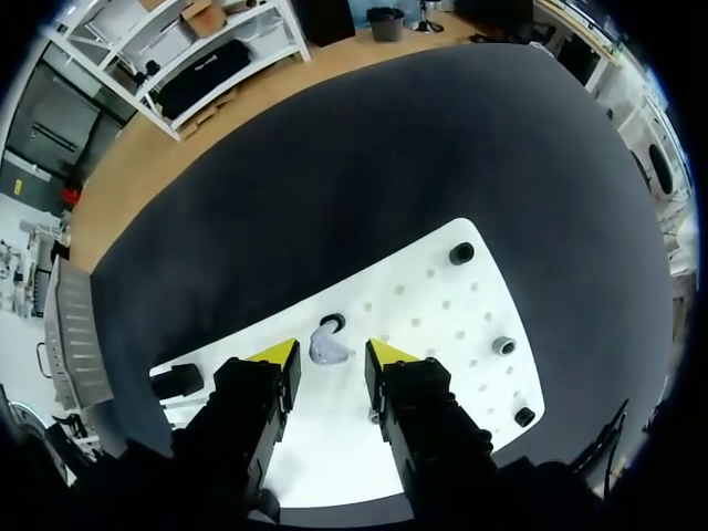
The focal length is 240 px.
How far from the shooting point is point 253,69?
3.764ft

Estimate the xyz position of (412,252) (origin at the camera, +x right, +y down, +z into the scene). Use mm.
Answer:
(41, -3, 129)

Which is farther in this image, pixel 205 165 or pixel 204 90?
pixel 204 90

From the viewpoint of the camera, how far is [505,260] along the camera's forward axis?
12.1cm

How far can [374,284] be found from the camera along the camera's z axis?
5.12 inches

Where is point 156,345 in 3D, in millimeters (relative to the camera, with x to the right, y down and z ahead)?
(-178, 85, 163)

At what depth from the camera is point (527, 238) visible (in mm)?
120

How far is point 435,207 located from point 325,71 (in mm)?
1592

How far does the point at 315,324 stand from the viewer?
13.3 centimetres

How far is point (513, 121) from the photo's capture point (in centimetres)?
13.5

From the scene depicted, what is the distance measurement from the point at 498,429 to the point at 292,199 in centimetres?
21.4

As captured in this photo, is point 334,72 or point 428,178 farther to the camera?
point 334,72

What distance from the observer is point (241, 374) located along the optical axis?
0.08 metres

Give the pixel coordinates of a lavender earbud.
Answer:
(329, 349)

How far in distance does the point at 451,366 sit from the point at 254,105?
165.8 centimetres

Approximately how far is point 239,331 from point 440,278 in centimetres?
13.1

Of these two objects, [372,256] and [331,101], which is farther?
[331,101]

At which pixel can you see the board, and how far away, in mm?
[443, 321], 119 mm

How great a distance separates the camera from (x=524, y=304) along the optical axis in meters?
0.11
